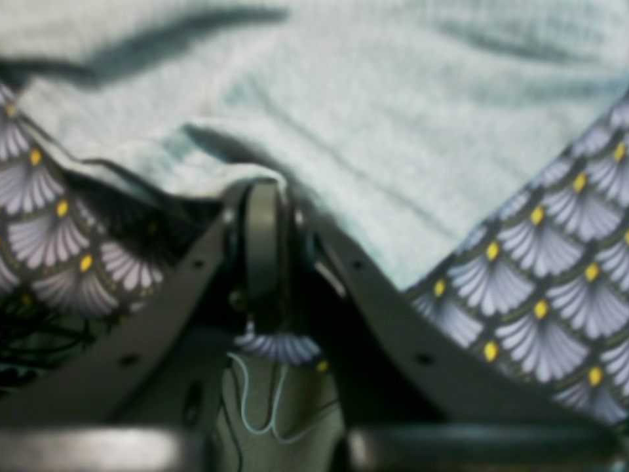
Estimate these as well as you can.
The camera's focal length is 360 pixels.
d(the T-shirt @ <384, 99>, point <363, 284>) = 0.119 meters
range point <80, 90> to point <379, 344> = 0.165 meters
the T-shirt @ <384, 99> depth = 0.168 meters
